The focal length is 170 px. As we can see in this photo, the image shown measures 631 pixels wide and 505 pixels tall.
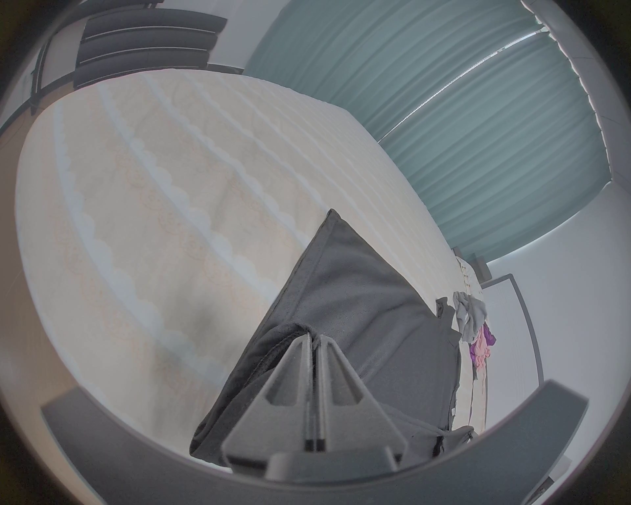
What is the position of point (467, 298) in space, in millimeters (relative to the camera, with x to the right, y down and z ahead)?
(671, 204, 585)

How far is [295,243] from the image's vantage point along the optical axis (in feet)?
0.61

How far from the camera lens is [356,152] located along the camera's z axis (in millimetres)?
512

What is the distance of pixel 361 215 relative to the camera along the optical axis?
0.31 metres

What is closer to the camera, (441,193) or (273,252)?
(273,252)

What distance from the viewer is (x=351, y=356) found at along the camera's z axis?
0.16m

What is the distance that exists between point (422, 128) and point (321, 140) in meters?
1.35

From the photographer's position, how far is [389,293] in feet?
0.81

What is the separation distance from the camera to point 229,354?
103 mm

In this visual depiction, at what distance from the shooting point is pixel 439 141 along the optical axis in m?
1.07

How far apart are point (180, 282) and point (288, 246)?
0.11 m

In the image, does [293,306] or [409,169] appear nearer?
[293,306]

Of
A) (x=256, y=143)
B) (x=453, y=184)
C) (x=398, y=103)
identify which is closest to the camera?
(x=256, y=143)

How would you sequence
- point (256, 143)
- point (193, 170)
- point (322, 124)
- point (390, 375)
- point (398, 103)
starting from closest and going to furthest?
point (193, 170)
point (390, 375)
point (256, 143)
point (322, 124)
point (398, 103)

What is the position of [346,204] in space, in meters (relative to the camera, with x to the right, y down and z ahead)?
(0.055, -0.085, 0.293)

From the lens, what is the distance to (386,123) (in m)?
1.17

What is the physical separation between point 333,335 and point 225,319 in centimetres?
9.8

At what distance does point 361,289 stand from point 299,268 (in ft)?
0.29

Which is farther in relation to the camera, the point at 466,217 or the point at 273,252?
the point at 466,217

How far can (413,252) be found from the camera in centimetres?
43.4

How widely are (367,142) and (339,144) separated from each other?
482mm

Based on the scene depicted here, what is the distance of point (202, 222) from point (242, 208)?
0.141ft

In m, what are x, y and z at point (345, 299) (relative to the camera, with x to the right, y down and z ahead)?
(0.033, 0.051, 0.183)
